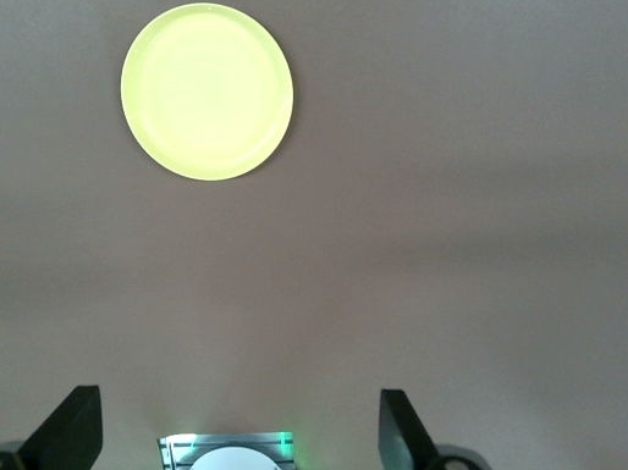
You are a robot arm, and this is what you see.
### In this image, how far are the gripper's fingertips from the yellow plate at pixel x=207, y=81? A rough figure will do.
roughly 0.42 m

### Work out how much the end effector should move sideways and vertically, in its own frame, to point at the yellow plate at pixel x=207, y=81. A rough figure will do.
left 0.06 m / up 0.18 m

